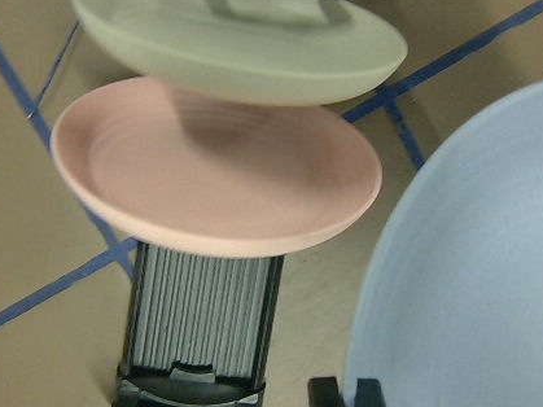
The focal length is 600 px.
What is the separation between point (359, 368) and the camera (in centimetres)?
17.1

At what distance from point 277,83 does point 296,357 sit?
0.277m

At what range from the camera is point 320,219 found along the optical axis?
0.335m

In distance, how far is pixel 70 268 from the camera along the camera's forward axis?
47.5 centimetres

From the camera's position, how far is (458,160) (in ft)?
0.574

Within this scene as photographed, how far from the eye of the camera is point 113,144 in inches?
14.98

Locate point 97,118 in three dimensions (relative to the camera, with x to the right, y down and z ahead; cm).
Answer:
(-11.0, -5.4, 38.7)

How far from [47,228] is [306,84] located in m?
0.272

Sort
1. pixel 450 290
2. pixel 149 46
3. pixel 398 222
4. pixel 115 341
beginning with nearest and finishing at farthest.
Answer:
pixel 398 222 → pixel 450 290 → pixel 149 46 → pixel 115 341

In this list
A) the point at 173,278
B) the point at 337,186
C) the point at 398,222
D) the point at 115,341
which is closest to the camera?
the point at 398,222

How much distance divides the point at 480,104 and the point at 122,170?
28.8 cm

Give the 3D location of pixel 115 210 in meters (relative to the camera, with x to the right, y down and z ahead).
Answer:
(-0.077, 0.004, 0.300)

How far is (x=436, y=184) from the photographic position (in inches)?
6.84

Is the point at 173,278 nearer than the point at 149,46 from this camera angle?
No

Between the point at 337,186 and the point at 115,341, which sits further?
the point at 115,341

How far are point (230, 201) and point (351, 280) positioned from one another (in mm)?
174

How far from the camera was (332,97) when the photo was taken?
31.0 cm

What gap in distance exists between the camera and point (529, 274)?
196 mm

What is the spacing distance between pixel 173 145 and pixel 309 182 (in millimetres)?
91

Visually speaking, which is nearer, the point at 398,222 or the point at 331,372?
the point at 398,222

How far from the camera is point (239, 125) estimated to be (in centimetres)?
42.2

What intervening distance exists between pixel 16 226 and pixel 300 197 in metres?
0.235

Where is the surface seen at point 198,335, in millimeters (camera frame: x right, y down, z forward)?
(-55, 100, 458)
